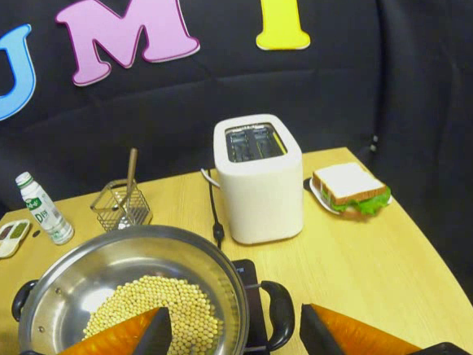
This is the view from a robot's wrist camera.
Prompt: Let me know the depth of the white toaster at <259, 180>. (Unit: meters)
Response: 0.35 m.

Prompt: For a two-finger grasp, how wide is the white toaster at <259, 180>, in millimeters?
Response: 121 mm.

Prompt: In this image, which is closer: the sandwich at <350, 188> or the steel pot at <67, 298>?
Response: The steel pot.

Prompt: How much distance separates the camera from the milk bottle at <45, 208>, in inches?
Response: 19 in.

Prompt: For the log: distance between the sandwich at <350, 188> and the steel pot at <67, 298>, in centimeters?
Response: 50 cm.

